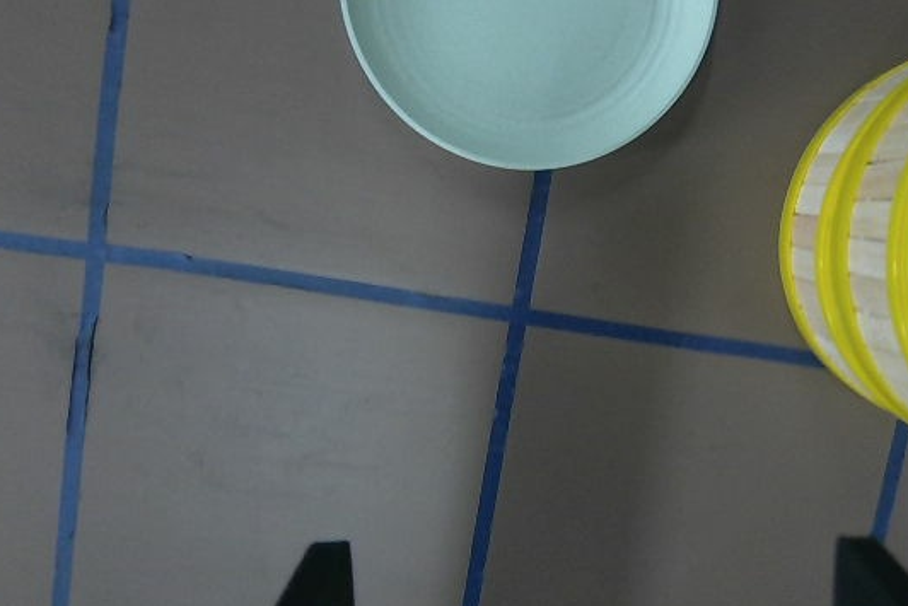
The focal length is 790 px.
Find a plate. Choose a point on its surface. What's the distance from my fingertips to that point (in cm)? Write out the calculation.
Where the fingertips would meet: at (587, 557), depth ≈ 16.0 cm
Plate: at (528, 5), depth ≈ 43.4 cm
Forward = object depth − fingertip depth = 43.4 − 16.0 = 27.4 cm
Right of the fingertips ≈ -1.3 cm
Down from the fingertips ≈ -20.4 cm
Total distance = √(forward² + right² + down²) = √(27.4² + (-1.3)² + (-20.4)²) = 34.2 cm
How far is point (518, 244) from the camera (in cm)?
45.4
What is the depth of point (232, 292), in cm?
44.9
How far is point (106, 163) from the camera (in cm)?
43.8
